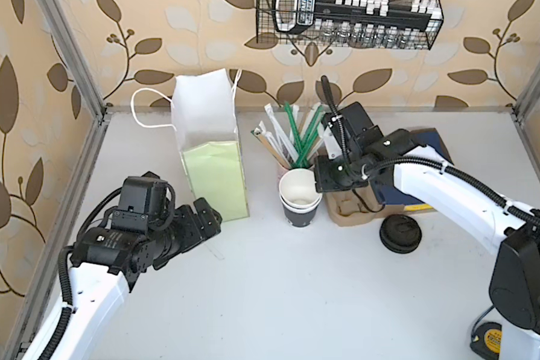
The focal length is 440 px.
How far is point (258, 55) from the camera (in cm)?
112.3
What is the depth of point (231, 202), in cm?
97.9
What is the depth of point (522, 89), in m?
1.202
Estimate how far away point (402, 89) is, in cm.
121.3
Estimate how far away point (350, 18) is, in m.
0.855
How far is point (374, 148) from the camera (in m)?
0.648
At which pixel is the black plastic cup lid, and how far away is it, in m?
(399, 233), 0.963 m
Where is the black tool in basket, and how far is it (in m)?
(297, 9), 0.861 m
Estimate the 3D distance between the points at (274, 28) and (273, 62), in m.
0.229
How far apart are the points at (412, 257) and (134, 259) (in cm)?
62.2
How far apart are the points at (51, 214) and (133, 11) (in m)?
0.521
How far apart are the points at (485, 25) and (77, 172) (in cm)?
108.3
